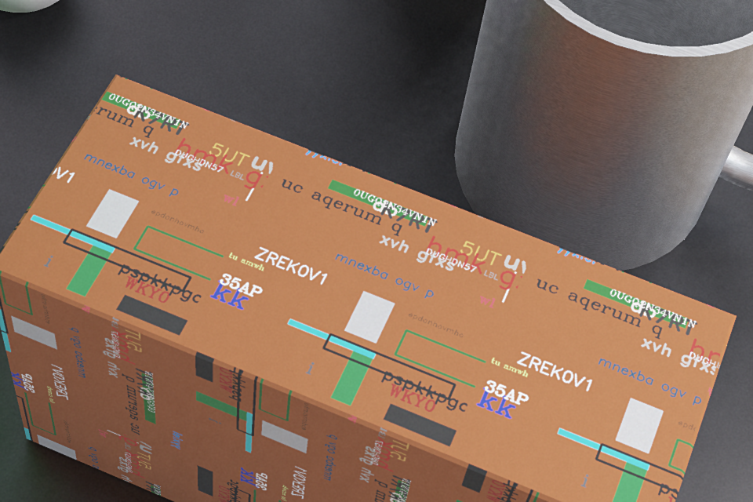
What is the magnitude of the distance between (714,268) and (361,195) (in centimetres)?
14.8

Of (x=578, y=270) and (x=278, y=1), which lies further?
(x=278, y=1)

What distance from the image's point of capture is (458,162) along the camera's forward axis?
47.3 cm

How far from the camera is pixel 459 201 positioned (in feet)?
1.55

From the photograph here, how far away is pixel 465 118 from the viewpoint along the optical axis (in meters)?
0.46

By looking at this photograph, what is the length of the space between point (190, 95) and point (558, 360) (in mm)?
184

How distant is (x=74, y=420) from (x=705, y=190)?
0.615ft

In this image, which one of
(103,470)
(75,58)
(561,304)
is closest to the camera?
(561,304)

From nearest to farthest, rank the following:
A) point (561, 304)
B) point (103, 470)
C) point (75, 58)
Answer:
1. point (561, 304)
2. point (103, 470)
3. point (75, 58)

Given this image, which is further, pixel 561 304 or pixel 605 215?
pixel 605 215

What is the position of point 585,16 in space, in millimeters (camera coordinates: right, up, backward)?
(64, 72, -480)

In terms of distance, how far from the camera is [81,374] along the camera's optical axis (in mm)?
370

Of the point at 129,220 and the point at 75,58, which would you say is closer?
the point at 129,220

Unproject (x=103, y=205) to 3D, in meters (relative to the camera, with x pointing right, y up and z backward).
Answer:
(-0.062, 0.010, -0.355)

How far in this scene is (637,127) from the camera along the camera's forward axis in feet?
1.32

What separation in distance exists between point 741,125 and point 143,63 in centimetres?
18.4

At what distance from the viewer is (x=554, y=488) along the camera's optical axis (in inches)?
12.92

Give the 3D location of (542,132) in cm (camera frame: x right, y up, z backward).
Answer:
(4.4, 3.1, -41.7)

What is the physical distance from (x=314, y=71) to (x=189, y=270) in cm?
15.8

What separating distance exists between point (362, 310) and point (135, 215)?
5.6 centimetres

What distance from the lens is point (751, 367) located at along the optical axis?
1.476 ft

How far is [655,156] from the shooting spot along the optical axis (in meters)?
0.41

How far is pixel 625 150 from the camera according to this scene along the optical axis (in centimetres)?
41.0
